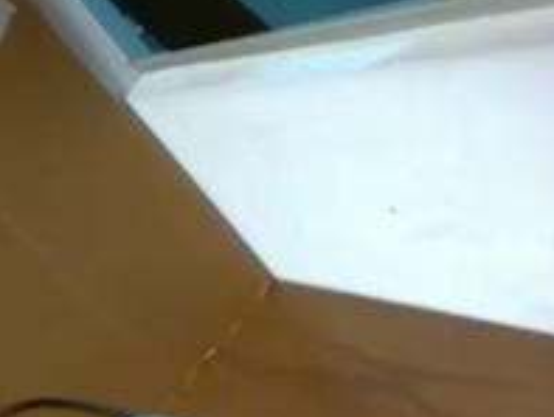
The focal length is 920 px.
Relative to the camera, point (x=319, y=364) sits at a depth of 116.1 cm.
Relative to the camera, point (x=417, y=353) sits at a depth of 108.5 cm.
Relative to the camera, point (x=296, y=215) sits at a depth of 116.3 cm.
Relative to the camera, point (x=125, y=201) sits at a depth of 122.4 cm.
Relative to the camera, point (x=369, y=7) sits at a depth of 88.1 cm.
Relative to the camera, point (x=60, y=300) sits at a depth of 117.3 cm.
